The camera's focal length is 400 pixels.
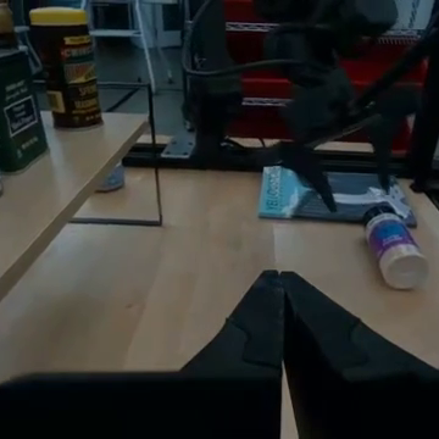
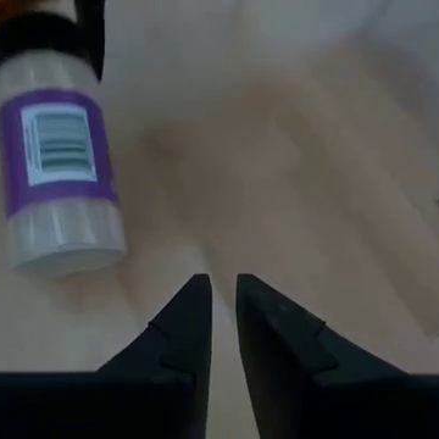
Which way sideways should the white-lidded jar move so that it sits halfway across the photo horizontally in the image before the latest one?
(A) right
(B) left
(B) left
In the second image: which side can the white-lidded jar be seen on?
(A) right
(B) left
(B) left
